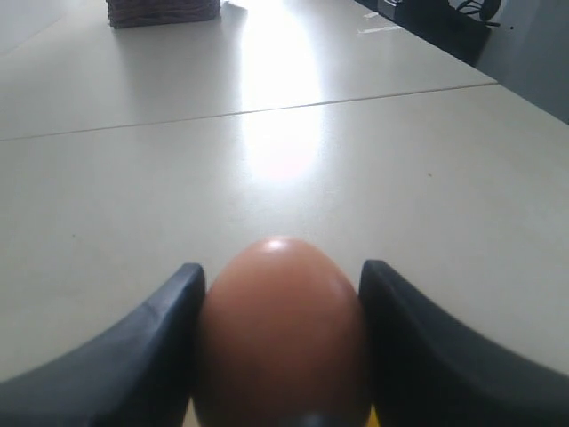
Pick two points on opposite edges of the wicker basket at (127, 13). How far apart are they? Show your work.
True span ≈ 21.4 cm
Edge pixels: (108, 14), (217, 14)
Span in pixels = 217 - 108 = 109 px
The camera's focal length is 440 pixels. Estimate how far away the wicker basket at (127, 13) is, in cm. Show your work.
Depth = focal length × true span / span in pixels = 440 × 21.4 / 109 = 86.4 cm
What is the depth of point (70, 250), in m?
0.295
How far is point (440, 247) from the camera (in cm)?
27.5
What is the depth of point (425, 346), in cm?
7.7
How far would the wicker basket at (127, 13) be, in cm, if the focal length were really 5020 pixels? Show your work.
Depth = focal length × true span / span in pixels = 5020 × 21.4 / 109 = 985.6 cm
